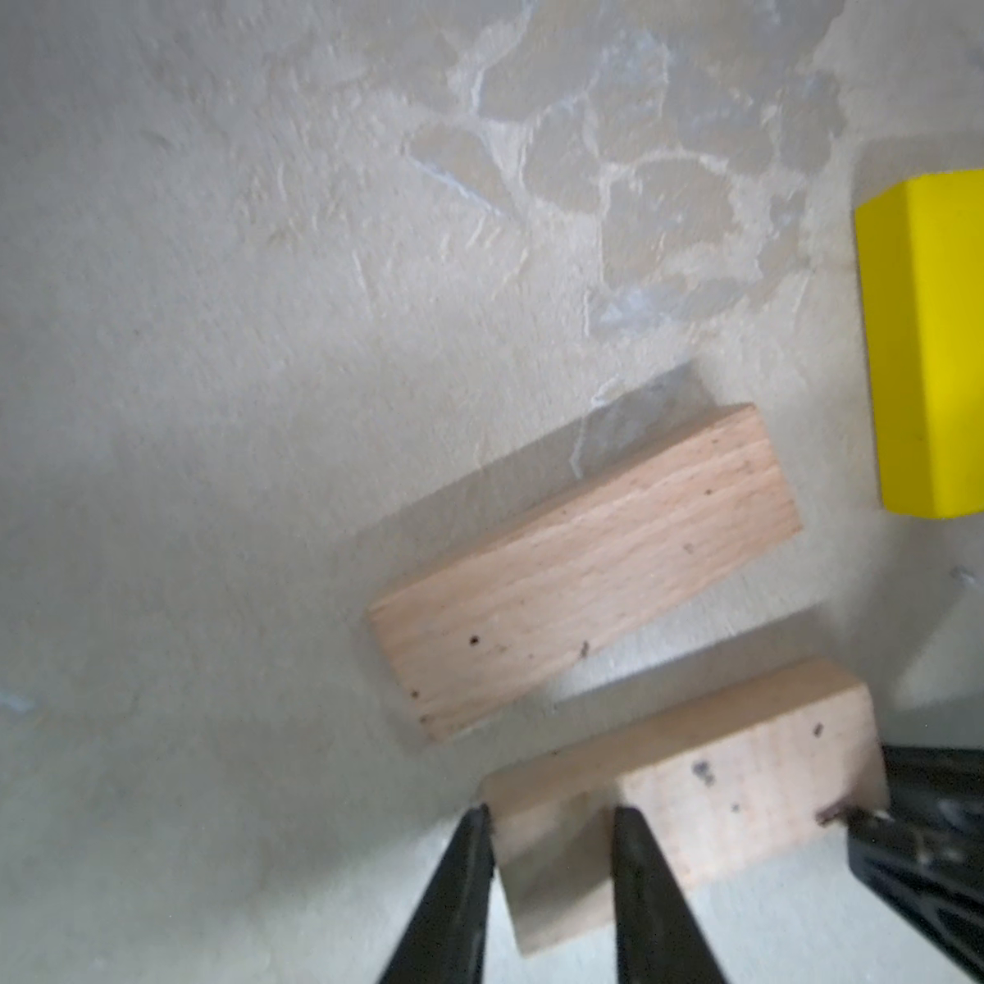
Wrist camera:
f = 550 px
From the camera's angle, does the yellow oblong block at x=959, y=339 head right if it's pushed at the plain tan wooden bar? no
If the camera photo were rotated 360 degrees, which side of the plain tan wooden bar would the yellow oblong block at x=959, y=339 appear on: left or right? right
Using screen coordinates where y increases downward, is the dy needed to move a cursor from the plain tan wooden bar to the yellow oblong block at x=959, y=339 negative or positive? negative
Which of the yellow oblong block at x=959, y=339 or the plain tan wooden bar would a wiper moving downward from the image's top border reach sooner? the yellow oblong block
